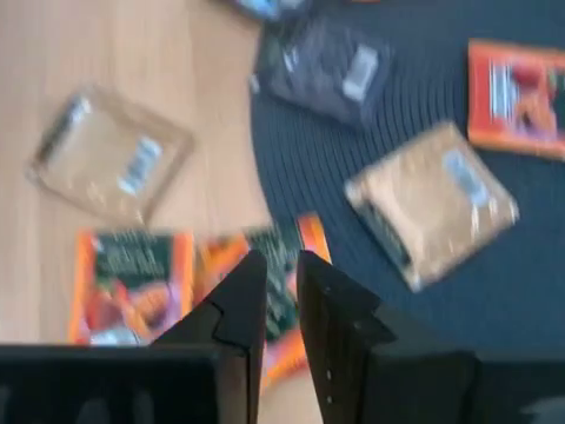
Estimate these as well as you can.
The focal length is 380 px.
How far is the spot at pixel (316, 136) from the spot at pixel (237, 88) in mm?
55mm
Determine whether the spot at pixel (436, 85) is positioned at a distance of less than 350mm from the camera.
yes
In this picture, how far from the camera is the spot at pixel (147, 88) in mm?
221mm
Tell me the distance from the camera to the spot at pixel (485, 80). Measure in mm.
237mm
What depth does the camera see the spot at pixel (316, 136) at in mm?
222mm
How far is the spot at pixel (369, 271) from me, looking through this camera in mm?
207mm
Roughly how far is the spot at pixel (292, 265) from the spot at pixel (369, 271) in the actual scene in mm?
42mm
